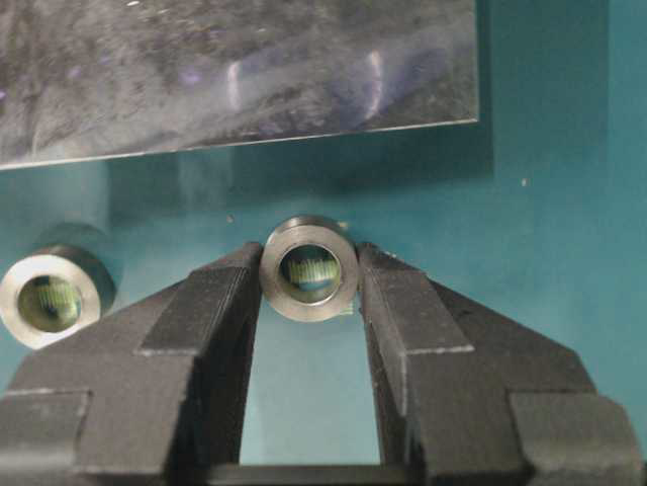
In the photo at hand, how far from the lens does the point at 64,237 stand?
0.164 metres

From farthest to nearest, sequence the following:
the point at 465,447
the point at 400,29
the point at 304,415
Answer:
the point at 304,415 > the point at 400,29 > the point at 465,447

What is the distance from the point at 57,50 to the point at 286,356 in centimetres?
9.2

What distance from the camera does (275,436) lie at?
18.2 cm

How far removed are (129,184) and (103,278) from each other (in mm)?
24

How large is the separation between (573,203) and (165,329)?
0.371 ft

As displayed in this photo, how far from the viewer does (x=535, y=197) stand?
16.6 cm

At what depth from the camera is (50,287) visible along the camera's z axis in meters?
0.167

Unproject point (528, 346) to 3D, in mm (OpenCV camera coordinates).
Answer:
(29, 13, 92)

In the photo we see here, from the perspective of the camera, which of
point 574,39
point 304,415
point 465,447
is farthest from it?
point 304,415

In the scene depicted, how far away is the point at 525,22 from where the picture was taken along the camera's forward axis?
0.154m

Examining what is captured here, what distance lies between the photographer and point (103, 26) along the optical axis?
0.128 metres

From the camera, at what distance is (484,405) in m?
0.079

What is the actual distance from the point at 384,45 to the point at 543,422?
0.269 feet

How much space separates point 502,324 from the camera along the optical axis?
100 millimetres

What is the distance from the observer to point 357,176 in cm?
16.3

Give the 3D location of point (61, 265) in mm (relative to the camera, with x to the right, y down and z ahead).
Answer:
(-62, 3, 157)

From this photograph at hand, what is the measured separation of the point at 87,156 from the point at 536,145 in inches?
4.13

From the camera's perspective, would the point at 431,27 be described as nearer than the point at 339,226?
Yes

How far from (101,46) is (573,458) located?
0.362 ft

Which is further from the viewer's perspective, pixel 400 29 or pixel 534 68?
pixel 534 68

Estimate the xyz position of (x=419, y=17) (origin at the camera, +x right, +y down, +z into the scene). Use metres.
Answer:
(0.020, -0.046, 0.130)
